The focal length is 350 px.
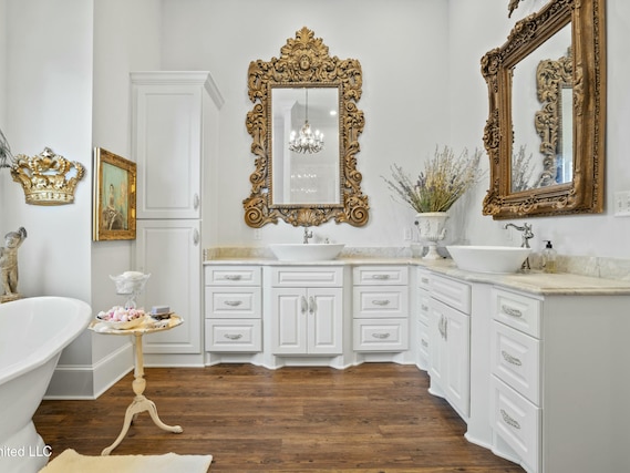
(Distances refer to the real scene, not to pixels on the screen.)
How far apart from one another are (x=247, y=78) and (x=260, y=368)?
2.84 metres

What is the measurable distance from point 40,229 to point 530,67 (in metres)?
3.53

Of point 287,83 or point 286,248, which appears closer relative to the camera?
point 286,248

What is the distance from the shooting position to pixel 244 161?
142 inches

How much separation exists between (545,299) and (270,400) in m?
1.80

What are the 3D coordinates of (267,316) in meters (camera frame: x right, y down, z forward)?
(-0.42, 0.69, 3.03)

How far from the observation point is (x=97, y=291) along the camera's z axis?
2509 mm

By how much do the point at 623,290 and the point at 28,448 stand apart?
274 cm

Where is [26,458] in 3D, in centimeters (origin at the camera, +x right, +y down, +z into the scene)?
(-135, 103, 161)

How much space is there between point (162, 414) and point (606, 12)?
3.36 meters

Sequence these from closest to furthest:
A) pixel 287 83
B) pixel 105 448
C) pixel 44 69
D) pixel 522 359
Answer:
1. pixel 522 359
2. pixel 105 448
3. pixel 44 69
4. pixel 287 83

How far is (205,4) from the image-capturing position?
3579 millimetres

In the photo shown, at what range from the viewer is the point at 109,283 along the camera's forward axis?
104 inches

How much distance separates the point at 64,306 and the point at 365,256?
8.35ft

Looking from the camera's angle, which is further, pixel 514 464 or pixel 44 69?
pixel 44 69

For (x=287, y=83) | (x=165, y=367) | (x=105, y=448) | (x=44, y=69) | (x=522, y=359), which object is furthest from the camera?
(x=287, y=83)

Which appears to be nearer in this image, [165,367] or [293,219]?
[165,367]

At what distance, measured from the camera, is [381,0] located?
3.64 metres

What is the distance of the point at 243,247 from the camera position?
11.7 feet

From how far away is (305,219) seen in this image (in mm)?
3577

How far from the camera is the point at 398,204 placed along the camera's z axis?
3637 mm

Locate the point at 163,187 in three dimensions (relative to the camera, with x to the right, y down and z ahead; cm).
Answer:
(-132, -42, 302)

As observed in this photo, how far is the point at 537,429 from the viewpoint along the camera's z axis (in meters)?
1.45
